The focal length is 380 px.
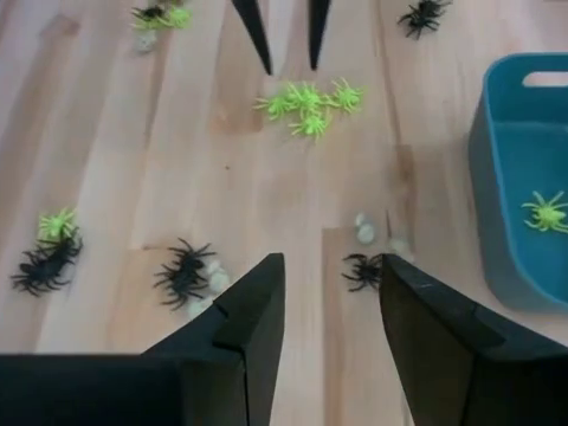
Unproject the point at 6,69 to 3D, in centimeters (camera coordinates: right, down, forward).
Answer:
(-24.5, -12.7, 34.9)

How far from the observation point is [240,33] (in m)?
0.338

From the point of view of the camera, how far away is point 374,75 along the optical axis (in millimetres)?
303

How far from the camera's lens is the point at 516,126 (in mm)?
262

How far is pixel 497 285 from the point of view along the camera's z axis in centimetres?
20.9

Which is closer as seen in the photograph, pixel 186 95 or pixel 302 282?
pixel 302 282

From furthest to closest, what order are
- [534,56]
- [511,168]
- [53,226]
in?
[53,226], [511,168], [534,56]

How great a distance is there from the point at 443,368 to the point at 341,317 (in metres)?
0.165

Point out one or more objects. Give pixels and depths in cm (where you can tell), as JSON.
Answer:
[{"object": "teal bin", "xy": [496, 141]}, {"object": "black spider", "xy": [363, 271], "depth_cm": 23.9}]

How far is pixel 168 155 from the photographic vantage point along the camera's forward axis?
0.292 metres

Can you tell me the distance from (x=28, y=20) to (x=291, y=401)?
411 mm

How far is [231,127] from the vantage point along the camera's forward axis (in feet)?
0.975

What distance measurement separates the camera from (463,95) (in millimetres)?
287

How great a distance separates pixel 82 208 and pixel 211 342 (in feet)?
0.845

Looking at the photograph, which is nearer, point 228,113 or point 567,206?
point 567,206

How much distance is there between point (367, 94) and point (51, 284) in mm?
261

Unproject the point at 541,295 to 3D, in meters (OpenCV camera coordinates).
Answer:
(0.116, 0.037, 0.166)

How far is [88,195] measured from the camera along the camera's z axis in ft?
0.936
